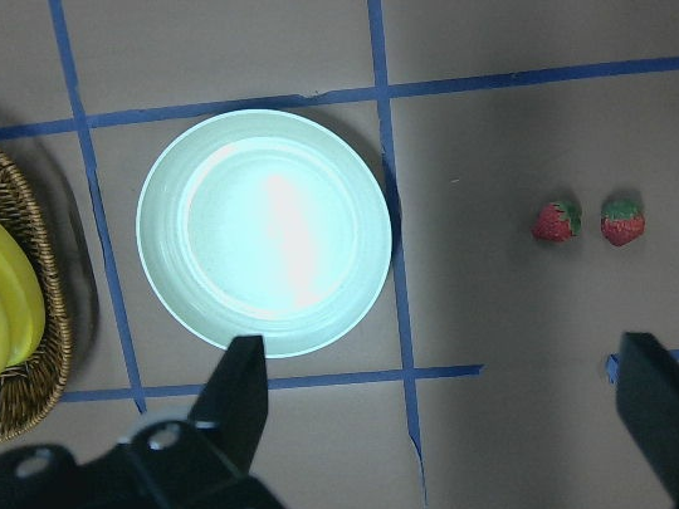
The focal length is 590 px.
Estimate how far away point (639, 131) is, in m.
0.443
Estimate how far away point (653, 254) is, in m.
0.466
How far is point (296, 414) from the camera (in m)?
0.510
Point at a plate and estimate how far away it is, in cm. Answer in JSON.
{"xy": [264, 229], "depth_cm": 46.4}
